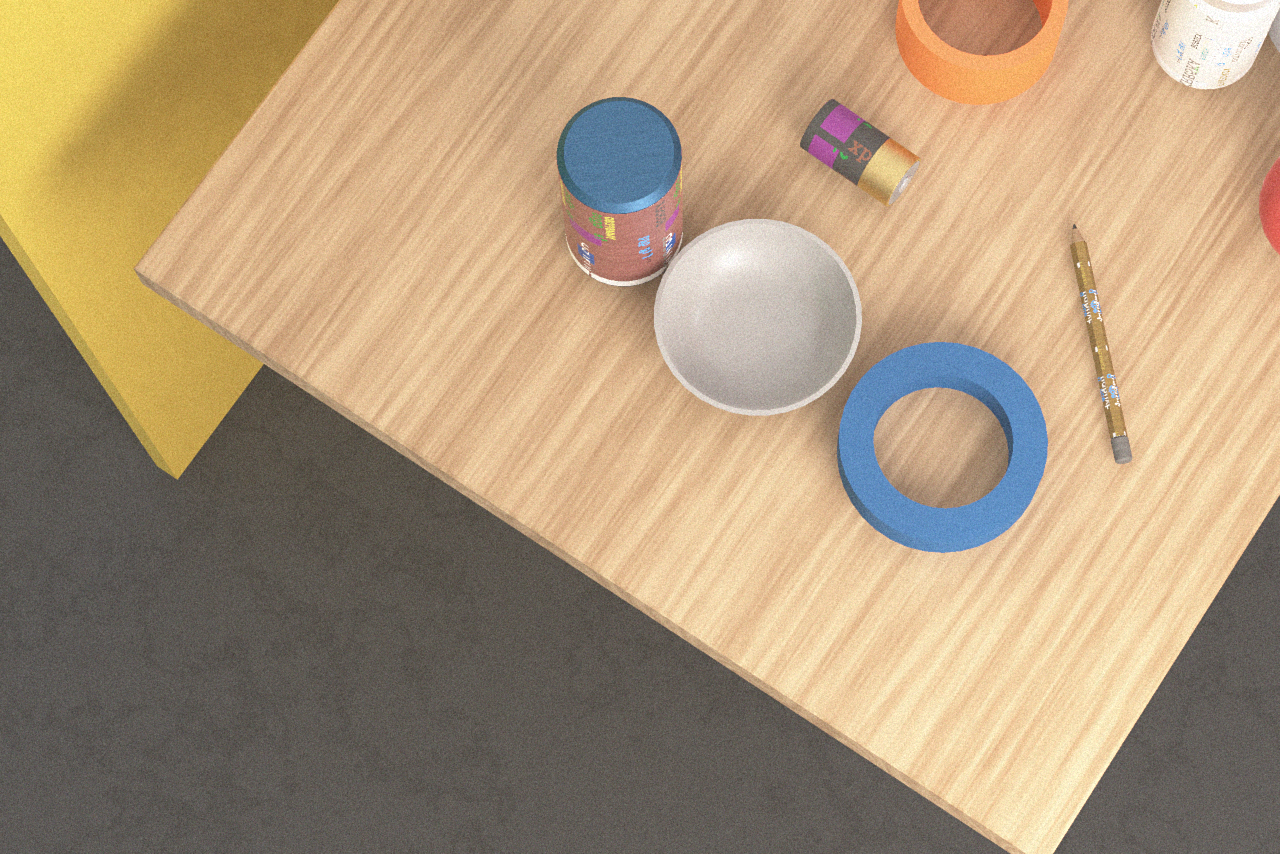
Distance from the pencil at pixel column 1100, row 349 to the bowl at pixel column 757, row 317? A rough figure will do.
Approximately 0.2 m
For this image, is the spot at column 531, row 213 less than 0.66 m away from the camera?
No
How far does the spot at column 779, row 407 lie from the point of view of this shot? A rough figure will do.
Approximately 1.5 m
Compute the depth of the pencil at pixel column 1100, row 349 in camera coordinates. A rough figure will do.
Approximately 1.5 m
